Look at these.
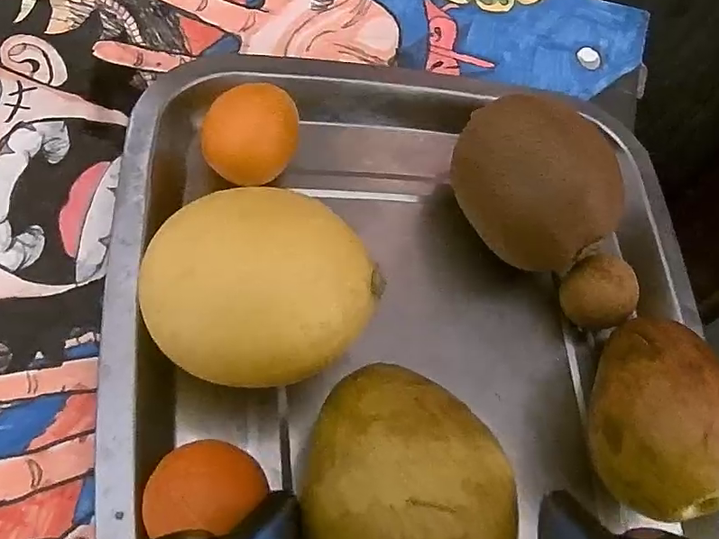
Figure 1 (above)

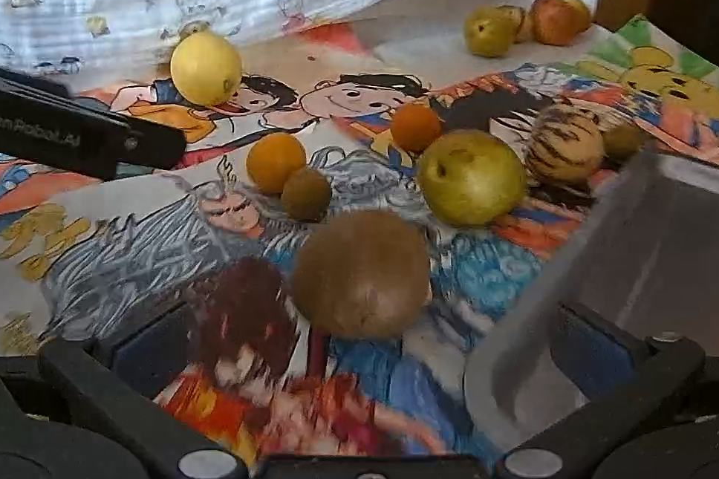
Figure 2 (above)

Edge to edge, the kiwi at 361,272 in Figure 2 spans 5.7 cm.
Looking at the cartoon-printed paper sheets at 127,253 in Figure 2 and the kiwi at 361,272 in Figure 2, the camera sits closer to the kiwi.
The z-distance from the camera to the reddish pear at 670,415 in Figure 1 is 17.8 cm.
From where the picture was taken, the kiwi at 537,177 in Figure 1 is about 21.0 cm away.
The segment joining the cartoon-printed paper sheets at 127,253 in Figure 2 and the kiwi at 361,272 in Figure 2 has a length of 11.8 cm.
